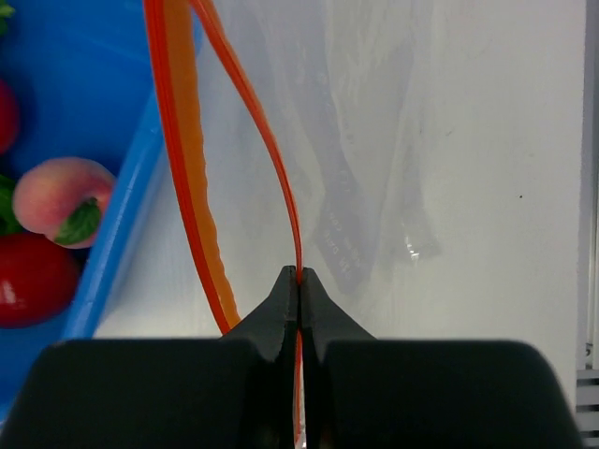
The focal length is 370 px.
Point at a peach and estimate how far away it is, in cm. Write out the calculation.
Location: (61, 196)
Edges: (46, 236), (76, 157)
Apparent span = √((76 - 46)² + (236 - 157)²) = 85 px
Actual span ≈ 6.4 cm
Depth = focal length · actual span / apparent span = 370 · 6.4 / 85 = 27.9 cm
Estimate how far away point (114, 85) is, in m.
0.33
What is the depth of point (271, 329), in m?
0.08
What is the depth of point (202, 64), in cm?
33.7
